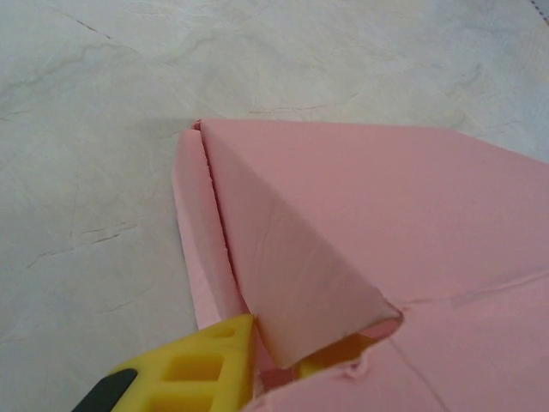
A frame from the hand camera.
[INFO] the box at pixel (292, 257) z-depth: 79 millimetres.
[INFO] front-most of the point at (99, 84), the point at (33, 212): The point at (33, 212).
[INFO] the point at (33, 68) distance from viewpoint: 151 millimetres.
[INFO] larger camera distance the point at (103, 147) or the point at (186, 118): The point at (186, 118).
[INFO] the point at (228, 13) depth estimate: 218 millimetres.
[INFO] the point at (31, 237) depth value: 123 millimetres.
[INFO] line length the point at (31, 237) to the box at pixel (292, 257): 103 millimetres.
